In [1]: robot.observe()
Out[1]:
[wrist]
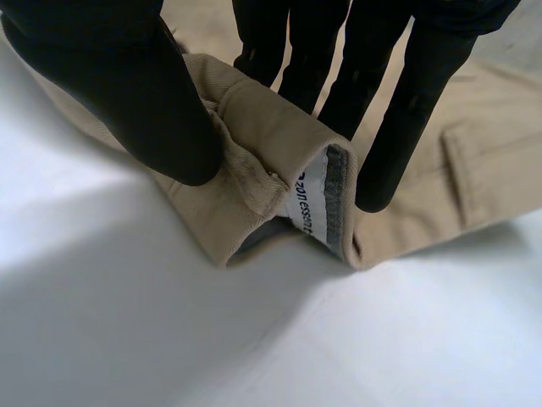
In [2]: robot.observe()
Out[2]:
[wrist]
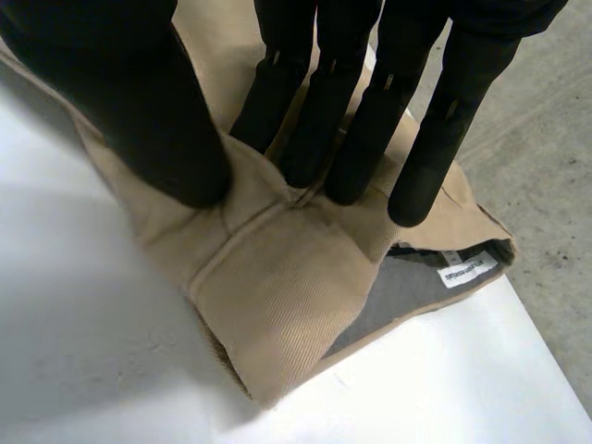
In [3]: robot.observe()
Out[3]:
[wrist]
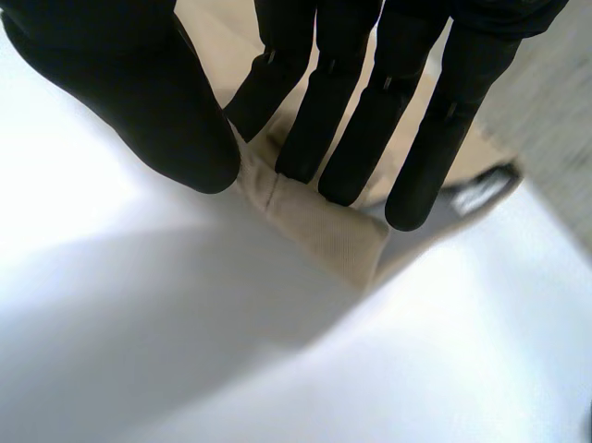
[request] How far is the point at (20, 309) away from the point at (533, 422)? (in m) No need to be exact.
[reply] I'd say 0.33 m.
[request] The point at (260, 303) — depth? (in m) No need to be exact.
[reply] Around 0.20 m.
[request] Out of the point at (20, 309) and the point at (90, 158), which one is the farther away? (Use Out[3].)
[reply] The farther one is the point at (90, 158).
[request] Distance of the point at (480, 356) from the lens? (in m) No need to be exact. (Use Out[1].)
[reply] Somewhere near 0.19 m.
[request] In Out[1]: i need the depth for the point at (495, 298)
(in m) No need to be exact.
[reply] Its depth is about 0.23 m.
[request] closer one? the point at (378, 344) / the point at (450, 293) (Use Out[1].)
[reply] The point at (378, 344) sits closer.
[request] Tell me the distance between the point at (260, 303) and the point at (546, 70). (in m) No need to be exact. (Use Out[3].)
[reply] Around 0.58 m.
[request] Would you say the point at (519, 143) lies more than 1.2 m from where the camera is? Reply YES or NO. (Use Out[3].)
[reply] NO.
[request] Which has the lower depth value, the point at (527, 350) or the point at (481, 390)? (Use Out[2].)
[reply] Going with the point at (481, 390).
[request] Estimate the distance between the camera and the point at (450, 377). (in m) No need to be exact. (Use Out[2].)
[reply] It's about 0.24 m away.
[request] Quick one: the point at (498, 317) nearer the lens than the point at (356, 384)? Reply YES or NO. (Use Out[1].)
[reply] NO.
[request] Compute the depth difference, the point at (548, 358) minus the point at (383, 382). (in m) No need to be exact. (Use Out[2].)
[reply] About 0.24 m further away.
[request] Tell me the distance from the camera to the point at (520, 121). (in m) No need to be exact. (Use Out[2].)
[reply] Its depth is about 0.56 m.
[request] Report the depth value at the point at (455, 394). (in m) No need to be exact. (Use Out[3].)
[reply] That's 0.24 m.
